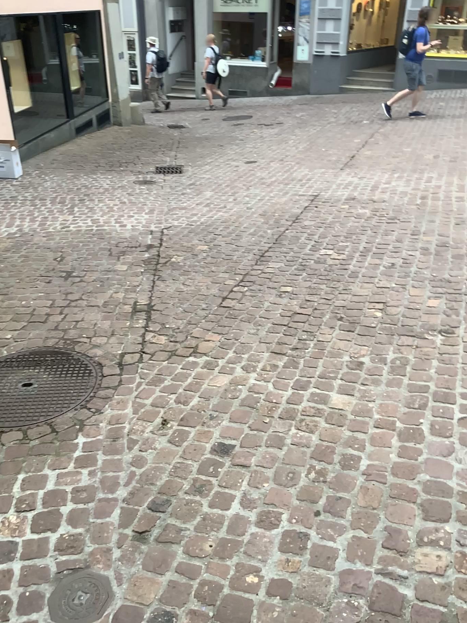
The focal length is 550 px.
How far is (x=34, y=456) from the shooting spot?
7.58 feet

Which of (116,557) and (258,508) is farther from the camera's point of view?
(258,508)

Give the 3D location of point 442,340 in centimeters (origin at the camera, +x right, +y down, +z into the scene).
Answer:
(110, 15, 290)

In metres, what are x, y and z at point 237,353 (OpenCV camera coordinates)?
(0.03, 0.23, 2.99)

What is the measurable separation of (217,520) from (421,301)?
200 cm

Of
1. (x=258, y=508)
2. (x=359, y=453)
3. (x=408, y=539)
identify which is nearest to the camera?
(x=408, y=539)

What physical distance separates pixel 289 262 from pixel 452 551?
2.67 meters

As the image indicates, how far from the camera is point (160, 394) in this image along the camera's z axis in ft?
8.88

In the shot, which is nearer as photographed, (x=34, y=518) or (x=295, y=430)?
(x=34, y=518)

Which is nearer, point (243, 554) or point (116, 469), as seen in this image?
point (243, 554)

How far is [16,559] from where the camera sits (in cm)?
185

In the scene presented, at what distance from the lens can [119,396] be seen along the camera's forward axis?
271 centimetres

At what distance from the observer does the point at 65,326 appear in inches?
133

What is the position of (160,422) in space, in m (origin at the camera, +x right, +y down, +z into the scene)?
(-0.33, 0.51, 2.50)

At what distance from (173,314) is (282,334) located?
769 millimetres

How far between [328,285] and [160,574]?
233 cm

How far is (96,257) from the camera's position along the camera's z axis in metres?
4.46

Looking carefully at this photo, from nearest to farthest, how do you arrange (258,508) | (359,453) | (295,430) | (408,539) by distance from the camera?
(408,539) < (258,508) < (359,453) < (295,430)

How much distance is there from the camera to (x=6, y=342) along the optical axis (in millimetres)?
3211

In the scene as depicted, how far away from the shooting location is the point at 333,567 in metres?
1.73

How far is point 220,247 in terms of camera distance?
4611 mm

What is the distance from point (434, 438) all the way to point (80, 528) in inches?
54.9

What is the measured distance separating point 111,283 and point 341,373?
1.98 metres
